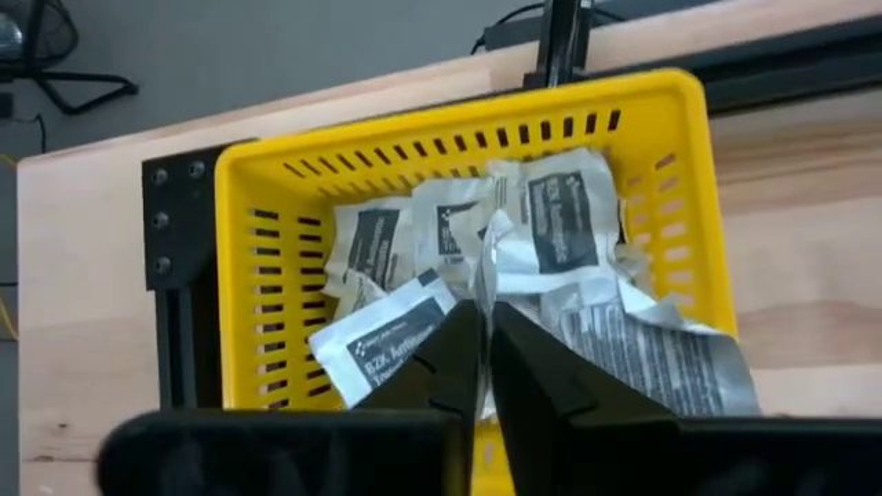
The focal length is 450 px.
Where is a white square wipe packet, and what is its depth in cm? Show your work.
Pixel: (363, 346)
Endpoints: (328, 373), (450, 293)
Apparent span = sqrt((450 - 328)^2 + (373 - 293)^2) = 146 px
True span ≈ 4.8 cm
Depth = focal length * true span / apparent span = 450 * 4.8 / 146 = 14.8 cm
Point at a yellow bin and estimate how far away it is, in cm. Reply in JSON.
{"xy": [631, 116], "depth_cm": 13.2}
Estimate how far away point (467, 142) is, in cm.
14.4
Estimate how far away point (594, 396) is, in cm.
6.3
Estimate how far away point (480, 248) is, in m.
0.15
